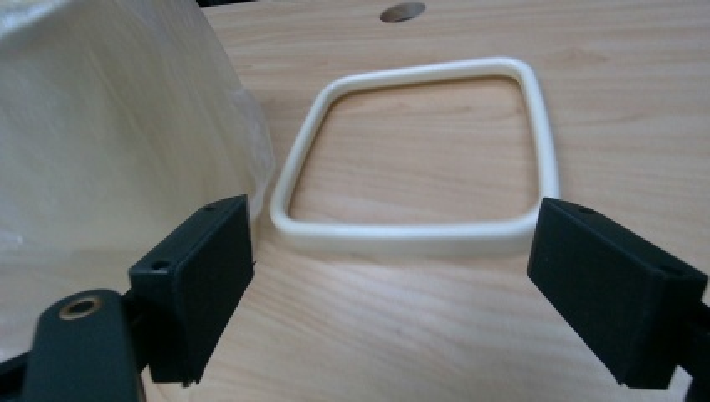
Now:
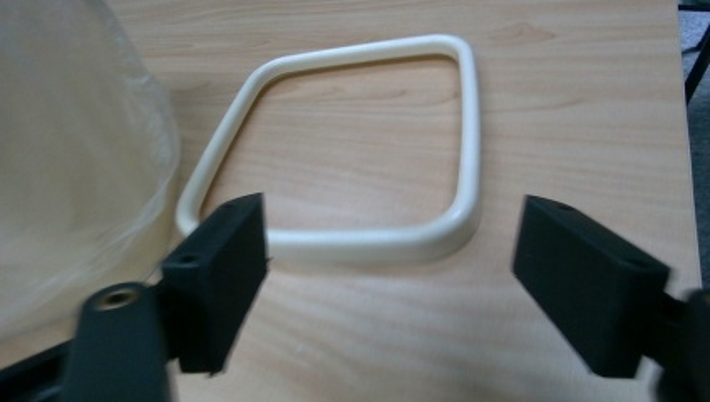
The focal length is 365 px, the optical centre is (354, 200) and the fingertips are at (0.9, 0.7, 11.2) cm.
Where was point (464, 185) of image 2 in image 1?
[545, 188]
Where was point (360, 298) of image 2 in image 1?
[456, 287]
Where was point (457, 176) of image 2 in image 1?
[537, 181]
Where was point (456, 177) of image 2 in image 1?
[534, 181]
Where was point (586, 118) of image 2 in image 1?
[648, 131]
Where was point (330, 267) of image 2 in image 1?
[421, 258]
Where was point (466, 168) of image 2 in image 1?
[544, 174]
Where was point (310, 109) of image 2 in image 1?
[379, 123]
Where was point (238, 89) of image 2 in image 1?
[310, 104]
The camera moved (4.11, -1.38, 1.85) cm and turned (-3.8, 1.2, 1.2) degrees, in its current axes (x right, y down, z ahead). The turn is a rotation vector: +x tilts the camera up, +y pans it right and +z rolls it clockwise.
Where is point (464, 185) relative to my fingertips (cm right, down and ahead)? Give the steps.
Same point in image 1: (545, 188)
Lens distortion: small
With the camera's turn undone = (545, 188) rotated by (3.8, -1.2, -1.2) degrees = (536, 160)
Parallax in x = 536 - 464 = 72 px
Pixels from centre = 536 - 354 = 182 px
Depth = (focal length * move right - pixels from centre * move ahead) / parallax = (365 * 4.11 - 182 * 1.85) / 72 = (1500.15 - 336.7) / 72 = 1163.45 / 72 = 16.2 cm
Right of the camera = (x - centre x) * depth / focal length = (464 - 354) * 16.2 / 365 = 4.9 cm
Down from the camera = (y - centre y) * depth / focal length = (185 - 200) * 16.2 / 365 = -0.7 cm
From the fingertips = (right, down, depth) - fingertips = (4.9, -0.7, 16.2) - (0.9, 0.7, 11.2) = (4.0, -1.4, 5.0) cm
Would the fingertips close on that exact spot? no
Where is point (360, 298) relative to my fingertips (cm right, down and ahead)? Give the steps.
Same point in image 1: (456, 287)
Lens distortion: small
With the camera's turn undone = (456, 287) rotated by (3.8, -1.2, -1.2) degrees = (448, 259)
Parallax in x = 448 - 360 = 88 px
Pixels from centre = 448 - 354 = 94 px
Depth = (focal length * move right - pixels from centre * move ahead) / parallax = (365 * 4.11 - 94 * 1.85) / 88 = (1500.15 - 173.9) / 88 = 1326.25 / 88 = 15.1 cm
Right of the camera = (x - centre x) * depth / focal length = (360 - 354) * 15.1 / 365 = 0.2 cm
Down from the camera = (y - centre y) * depth / focal length = (298 - 200) * 15.1 / 365 = 4.1 cm
From the fingertips = (right, down, depth) - fingertips = (0.2, 4.1, 15.1) - (0.9, 0.7, 11.2) = (-0.7, 3.4, 3.9) cm
Would the fingertips close on that exact spot? no
